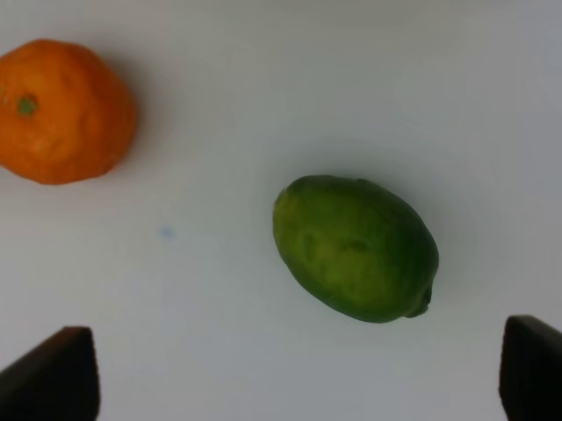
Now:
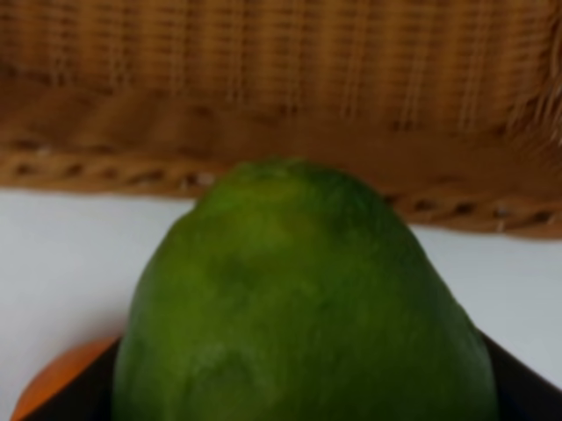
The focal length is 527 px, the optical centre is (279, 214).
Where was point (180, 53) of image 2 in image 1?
out of view
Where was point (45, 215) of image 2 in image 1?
out of view
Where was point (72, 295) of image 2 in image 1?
[53, 22]
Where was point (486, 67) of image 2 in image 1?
out of view
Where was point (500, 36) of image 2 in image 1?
out of view
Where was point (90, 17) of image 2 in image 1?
out of view
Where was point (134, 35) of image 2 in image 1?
out of view
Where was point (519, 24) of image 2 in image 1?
out of view
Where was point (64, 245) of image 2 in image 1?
out of view
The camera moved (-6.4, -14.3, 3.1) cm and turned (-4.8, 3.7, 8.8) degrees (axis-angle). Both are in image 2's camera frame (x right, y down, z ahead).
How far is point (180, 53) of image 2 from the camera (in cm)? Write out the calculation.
Match in image 1: out of view, so can't triangulate
Estimated depth ≈ 22.3 cm
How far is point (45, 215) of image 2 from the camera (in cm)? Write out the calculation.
Match in image 1: out of view, so can't triangulate
Estimated depth ≈ 23.8 cm
